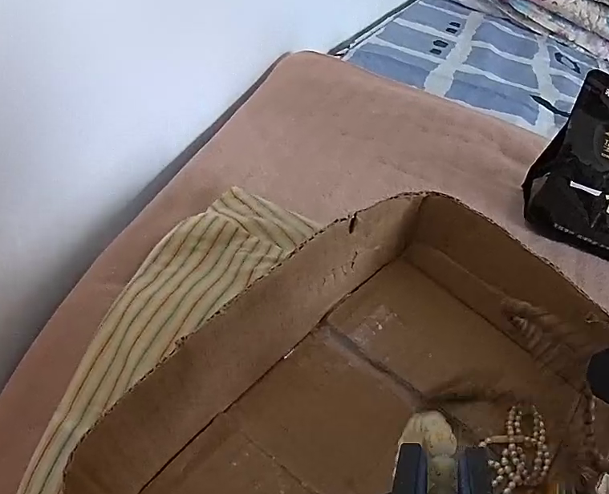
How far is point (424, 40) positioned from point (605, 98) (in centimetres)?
48.9

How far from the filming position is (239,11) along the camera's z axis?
0.41 metres

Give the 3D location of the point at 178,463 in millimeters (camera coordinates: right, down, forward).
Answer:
(-66, 100, 220)

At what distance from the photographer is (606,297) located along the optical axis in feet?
1.13

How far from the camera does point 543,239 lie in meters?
0.39

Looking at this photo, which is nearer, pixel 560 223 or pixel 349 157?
pixel 560 223

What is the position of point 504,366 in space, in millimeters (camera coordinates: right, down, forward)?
(119, 71, 274)

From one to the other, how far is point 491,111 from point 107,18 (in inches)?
18.38

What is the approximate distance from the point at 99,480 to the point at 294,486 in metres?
0.09

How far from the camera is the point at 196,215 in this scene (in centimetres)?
35.3

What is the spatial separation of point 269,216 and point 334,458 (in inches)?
7.10

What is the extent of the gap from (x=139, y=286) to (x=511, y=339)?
0.782ft

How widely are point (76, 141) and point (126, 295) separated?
0.340 feet

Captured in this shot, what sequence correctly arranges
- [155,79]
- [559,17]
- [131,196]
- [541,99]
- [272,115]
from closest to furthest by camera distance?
[155,79]
[131,196]
[272,115]
[541,99]
[559,17]

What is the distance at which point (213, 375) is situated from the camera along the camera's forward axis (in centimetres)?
22.4

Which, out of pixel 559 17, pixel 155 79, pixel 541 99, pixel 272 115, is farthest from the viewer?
pixel 559 17

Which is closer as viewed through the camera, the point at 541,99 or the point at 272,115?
the point at 272,115

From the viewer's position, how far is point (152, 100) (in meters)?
0.36

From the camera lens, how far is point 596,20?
34.53 inches

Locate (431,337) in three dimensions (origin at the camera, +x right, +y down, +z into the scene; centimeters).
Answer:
(7.5, 5.3, 28.4)

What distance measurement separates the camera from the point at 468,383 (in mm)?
262

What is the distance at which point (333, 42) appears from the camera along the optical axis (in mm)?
680
